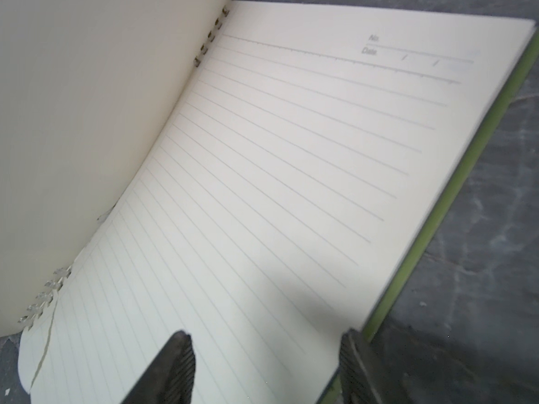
Would the gripper be described as being to the right of the dark green notebook @ (441, 207)?
(A) No
(B) Yes
A

If the robot picked up the dark green notebook @ (441, 207), which horizontal direction would it need to carry it to reach the top lined page @ (248, 246)?
(A) left
(B) right
A

As seen in the frame, on which horizontal side of the fingertips is the cream top page @ (25, 14)?
(A) right
(B) left
B

